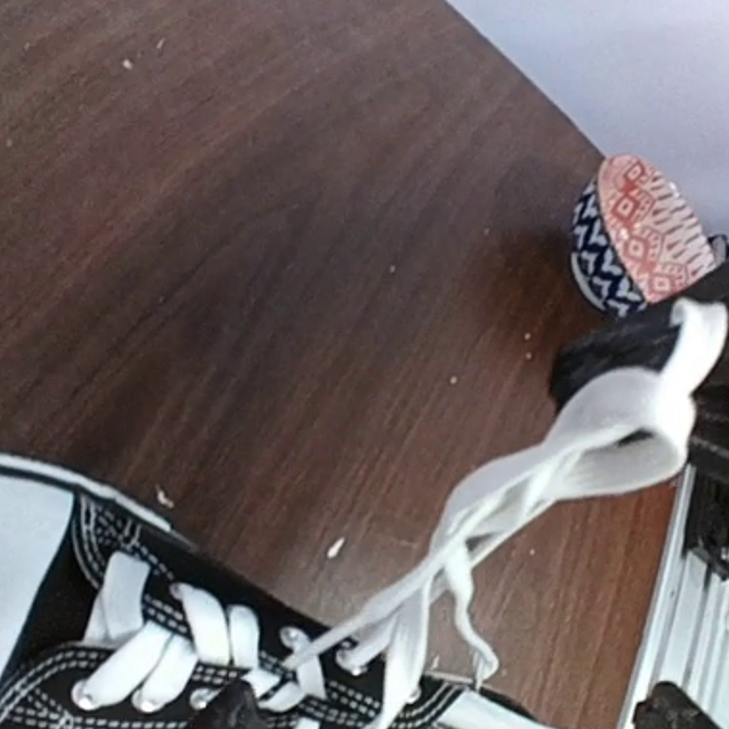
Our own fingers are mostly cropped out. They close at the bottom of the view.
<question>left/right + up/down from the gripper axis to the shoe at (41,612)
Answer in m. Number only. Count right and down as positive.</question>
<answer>(-0.106, 0.024)</answer>
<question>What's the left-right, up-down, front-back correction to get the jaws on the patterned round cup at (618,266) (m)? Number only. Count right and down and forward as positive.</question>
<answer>(0.087, -0.008, 0.261)</answer>
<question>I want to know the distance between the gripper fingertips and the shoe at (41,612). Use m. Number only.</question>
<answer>0.114</answer>
